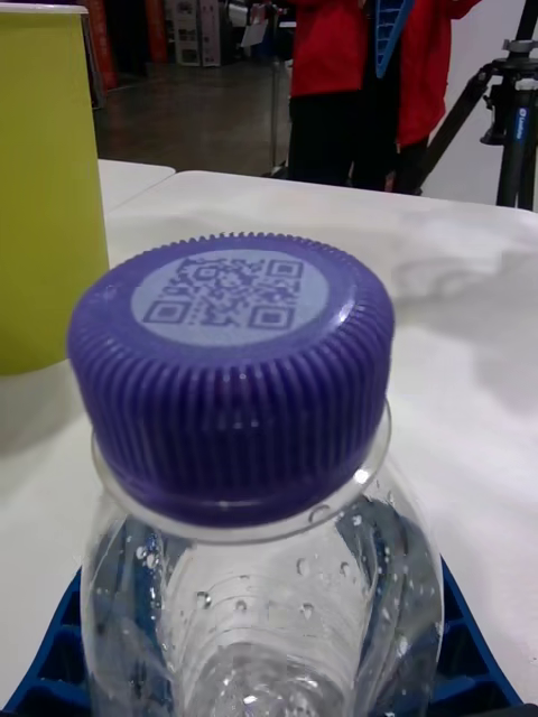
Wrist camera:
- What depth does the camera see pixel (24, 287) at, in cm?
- Its depth is about 30.8cm.
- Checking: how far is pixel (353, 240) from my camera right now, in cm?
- Approximately 55.5cm.
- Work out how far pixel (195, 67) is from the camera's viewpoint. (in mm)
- Pixel (195, 67) sits about 6232mm away.
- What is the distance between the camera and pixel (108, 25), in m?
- Around 4.771m.
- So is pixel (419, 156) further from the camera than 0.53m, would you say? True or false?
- true
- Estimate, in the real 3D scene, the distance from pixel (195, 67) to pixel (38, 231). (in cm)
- Looks like 726.9cm.
